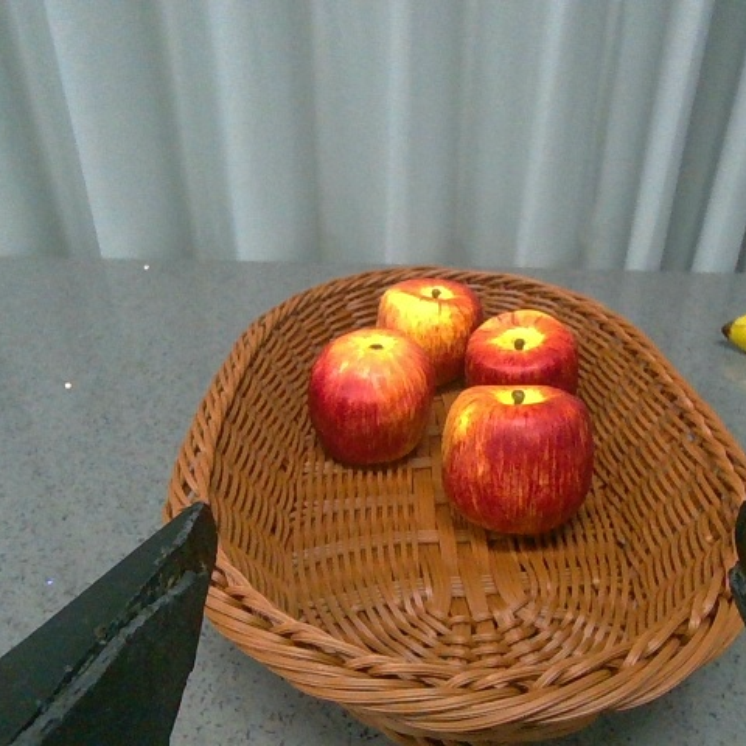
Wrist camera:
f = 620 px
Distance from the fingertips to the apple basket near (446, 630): 16.7 cm.
